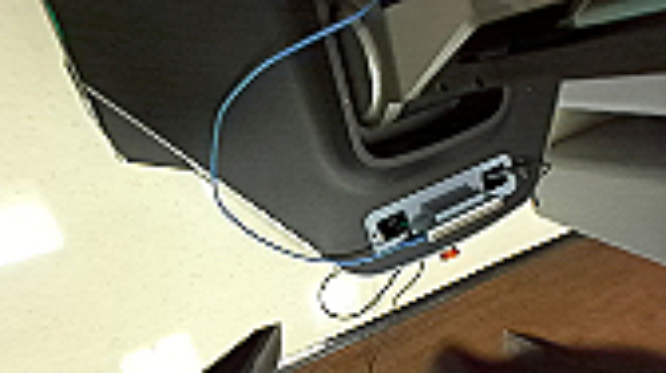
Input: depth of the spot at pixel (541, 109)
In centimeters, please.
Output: 49.7 cm.
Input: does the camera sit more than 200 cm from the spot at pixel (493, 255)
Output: No.
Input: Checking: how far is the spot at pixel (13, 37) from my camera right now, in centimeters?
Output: 53.4 cm.
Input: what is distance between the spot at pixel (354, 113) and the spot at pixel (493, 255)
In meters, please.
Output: 0.789 m.
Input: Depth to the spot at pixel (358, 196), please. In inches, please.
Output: 16.3 in.
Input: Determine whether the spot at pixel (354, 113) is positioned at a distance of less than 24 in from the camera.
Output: Yes.
